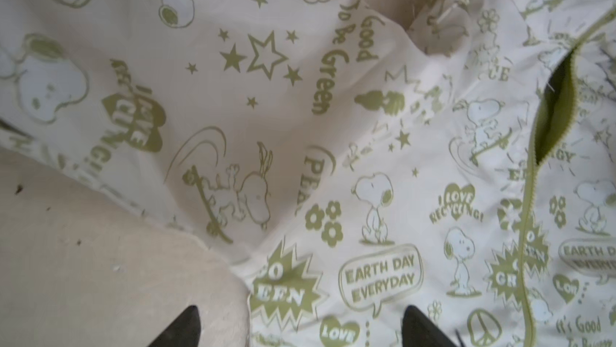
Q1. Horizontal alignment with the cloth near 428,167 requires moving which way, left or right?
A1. Right.

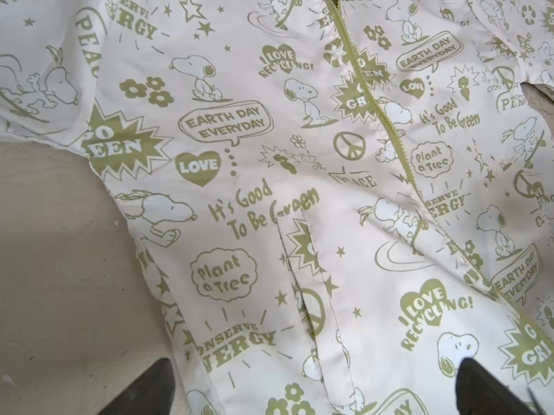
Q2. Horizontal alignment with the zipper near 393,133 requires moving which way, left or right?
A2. Right.

